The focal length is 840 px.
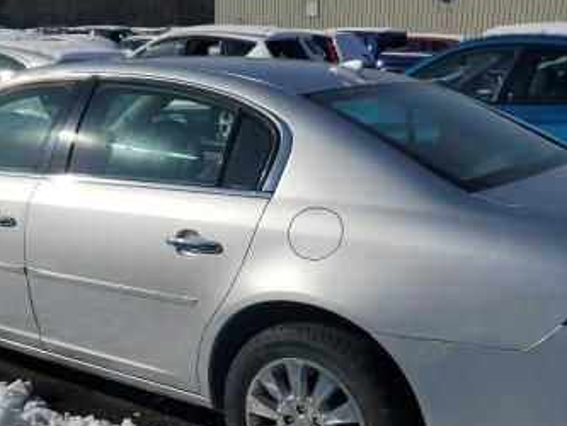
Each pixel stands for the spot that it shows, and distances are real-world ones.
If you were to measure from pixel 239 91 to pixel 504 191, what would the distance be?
1.08 meters

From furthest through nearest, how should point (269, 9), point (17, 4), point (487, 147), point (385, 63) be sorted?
point (17, 4) > point (269, 9) > point (385, 63) > point (487, 147)

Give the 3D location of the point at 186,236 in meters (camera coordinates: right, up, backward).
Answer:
(-0.36, -0.09, -3.13)

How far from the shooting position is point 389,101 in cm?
346

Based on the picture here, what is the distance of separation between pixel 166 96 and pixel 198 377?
3.77ft

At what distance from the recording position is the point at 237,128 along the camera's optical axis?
3.25m

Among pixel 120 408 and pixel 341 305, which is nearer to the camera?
pixel 341 305

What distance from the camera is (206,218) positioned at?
3099 mm

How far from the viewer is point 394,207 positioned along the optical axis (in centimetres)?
281

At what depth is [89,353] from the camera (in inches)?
140

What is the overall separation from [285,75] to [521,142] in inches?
39.6

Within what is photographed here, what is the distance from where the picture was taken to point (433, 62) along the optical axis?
22.7 feet

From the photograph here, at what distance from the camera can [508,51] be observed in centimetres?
647

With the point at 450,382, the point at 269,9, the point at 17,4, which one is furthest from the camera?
the point at 17,4

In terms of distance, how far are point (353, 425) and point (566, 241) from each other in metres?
0.92

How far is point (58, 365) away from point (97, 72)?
1467mm

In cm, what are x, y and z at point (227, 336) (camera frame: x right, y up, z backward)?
(-21, -46, -310)

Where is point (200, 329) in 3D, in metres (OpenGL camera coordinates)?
(-0.31, -0.44, -3.13)

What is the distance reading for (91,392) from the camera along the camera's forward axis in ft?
12.9

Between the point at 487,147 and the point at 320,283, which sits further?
the point at 487,147

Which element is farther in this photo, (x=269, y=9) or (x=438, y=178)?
(x=269, y=9)

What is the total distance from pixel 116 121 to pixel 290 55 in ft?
28.1

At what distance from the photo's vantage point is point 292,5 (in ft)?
143
